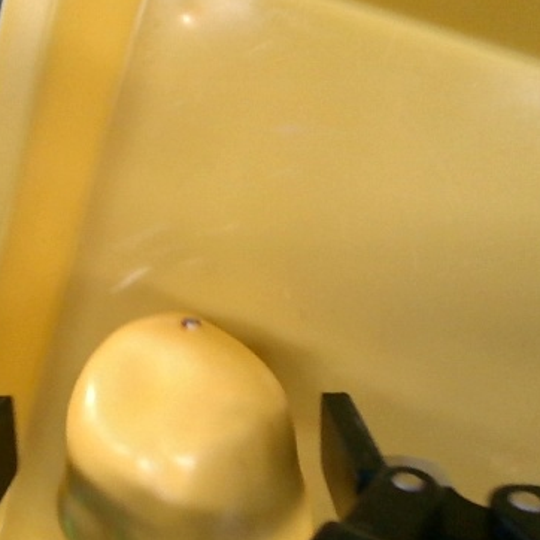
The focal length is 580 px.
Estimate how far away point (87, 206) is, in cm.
17.4
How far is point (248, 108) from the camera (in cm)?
16.1
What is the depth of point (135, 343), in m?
0.14
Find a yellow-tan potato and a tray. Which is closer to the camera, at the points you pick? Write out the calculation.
Yellow-tan potato: pixel (179, 427), depth ≈ 13.5 cm
Tray: pixel (396, 152), depth ≈ 15.7 cm
Depths: 13.5 < 15.7
Closer: yellow-tan potato
